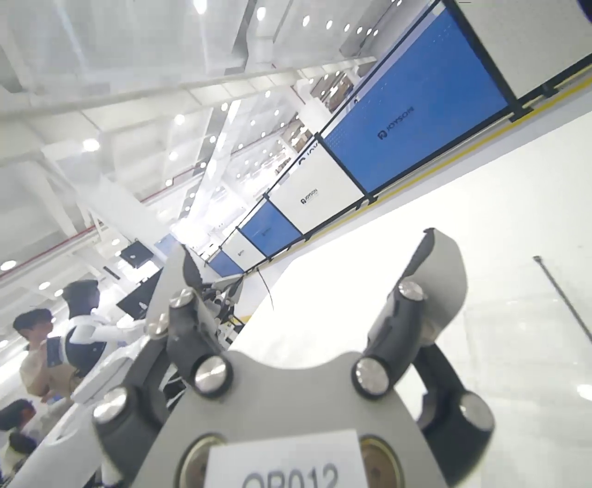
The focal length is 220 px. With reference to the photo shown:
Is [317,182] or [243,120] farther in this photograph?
[243,120]

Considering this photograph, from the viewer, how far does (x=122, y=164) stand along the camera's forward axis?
549.0cm

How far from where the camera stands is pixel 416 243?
405 millimetres

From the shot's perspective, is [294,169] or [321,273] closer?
[321,273]

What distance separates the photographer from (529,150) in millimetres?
361

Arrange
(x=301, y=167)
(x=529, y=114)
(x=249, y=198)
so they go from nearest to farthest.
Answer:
(x=529, y=114)
(x=301, y=167)
(x=249, y=198)

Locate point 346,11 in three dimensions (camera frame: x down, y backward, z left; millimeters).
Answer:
(-6873, -6472, -1435)

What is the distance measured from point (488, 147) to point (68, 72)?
634.5cm

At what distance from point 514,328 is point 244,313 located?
324.2cm

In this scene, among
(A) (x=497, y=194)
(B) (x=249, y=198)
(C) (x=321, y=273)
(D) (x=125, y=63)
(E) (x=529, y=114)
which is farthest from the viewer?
(B) (x=249, y=198)

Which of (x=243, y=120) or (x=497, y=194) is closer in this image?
(x=497, y=194)

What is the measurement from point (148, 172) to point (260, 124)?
156.66 inches

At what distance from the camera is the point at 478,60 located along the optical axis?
1596 millimetres

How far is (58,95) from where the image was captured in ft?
12.288

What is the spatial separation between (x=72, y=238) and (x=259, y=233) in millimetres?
5301

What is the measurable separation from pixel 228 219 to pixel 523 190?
7.137 meters

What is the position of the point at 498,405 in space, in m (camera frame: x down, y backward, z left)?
(0.139, -0.166, -0.159)

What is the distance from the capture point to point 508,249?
0.261 meters

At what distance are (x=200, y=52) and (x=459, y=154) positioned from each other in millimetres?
6326

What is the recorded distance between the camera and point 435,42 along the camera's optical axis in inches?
64.36

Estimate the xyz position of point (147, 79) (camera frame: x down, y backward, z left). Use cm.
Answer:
(-354.3, -475.3, 351.7)

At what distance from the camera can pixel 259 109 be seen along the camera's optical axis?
24.385 feet

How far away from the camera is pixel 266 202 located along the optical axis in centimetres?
359.4
